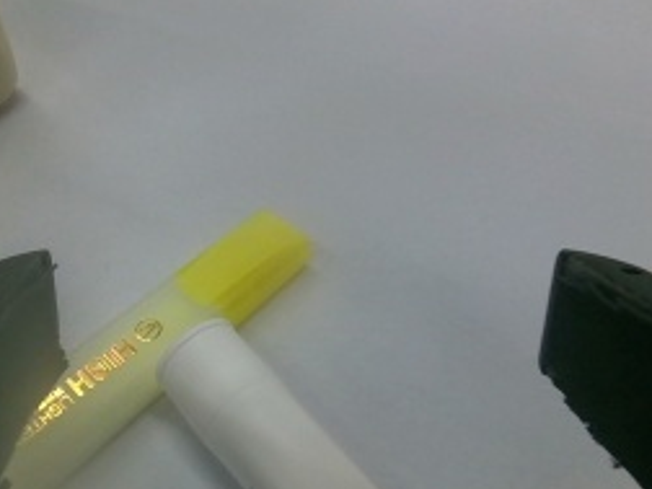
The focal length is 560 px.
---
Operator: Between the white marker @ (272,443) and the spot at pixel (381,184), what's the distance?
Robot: 0.117 m
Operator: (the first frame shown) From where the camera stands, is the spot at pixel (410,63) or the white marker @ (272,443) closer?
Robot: the white marker @ (272,443)
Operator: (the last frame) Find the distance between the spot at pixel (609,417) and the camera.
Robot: 0.085 m
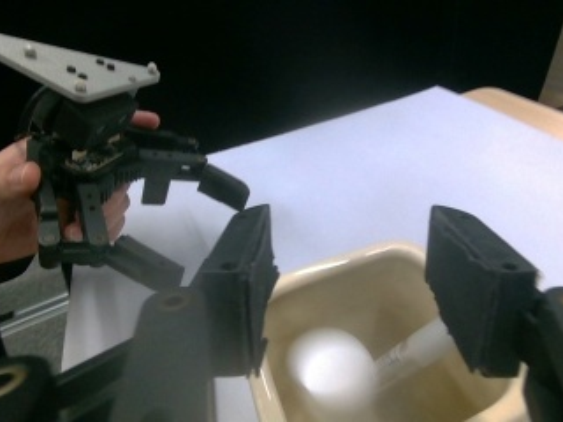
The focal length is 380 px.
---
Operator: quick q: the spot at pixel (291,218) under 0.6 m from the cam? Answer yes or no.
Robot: yes
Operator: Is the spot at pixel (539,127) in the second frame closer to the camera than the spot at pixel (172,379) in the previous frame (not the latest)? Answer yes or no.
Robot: no
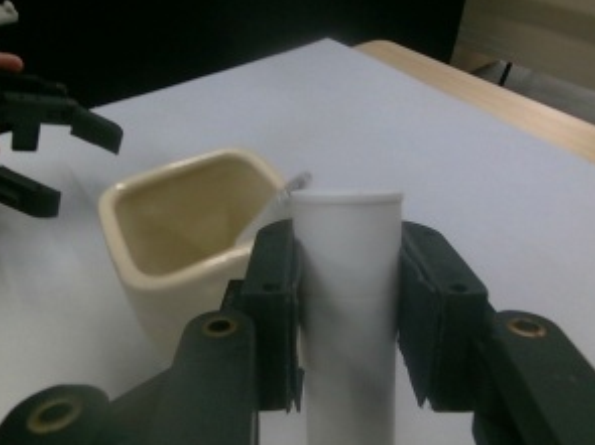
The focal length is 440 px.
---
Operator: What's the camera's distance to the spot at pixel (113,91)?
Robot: 0.832 m
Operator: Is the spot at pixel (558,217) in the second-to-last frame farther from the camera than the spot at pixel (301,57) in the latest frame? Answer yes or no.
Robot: no
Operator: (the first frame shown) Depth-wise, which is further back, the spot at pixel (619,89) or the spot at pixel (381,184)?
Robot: the spot at pixel (619,89)
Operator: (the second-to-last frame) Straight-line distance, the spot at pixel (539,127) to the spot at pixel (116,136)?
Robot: 0.476 m
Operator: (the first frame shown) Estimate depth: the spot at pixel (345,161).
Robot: 0.222 m
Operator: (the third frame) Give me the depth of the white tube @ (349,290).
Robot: 0.089 m
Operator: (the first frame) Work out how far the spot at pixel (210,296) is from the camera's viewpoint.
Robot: 0.158 m
